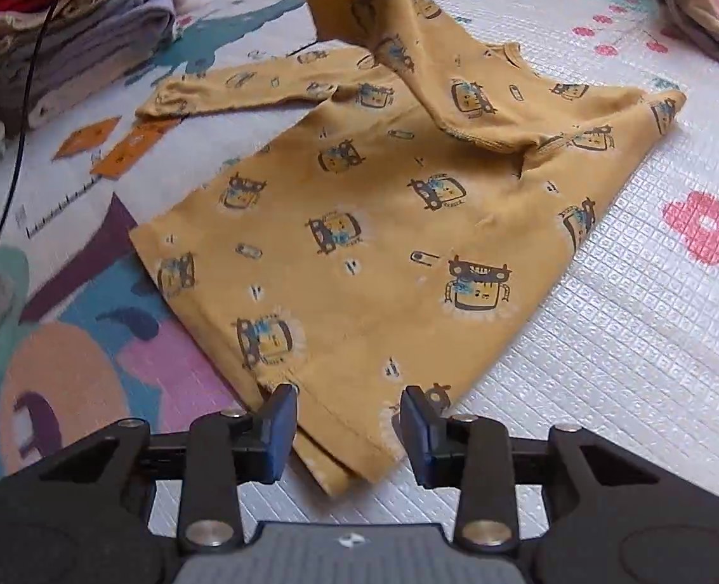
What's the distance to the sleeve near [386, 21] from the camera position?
around 25.9 centimetres
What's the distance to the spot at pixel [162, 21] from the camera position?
around 50.4 centimetres
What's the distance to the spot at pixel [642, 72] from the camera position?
around 32.7 centimetres
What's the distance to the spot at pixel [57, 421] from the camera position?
around 22.7 centimetres
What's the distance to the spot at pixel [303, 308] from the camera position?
around 24.0 centimetres
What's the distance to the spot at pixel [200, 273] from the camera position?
around 26.7 centimetres
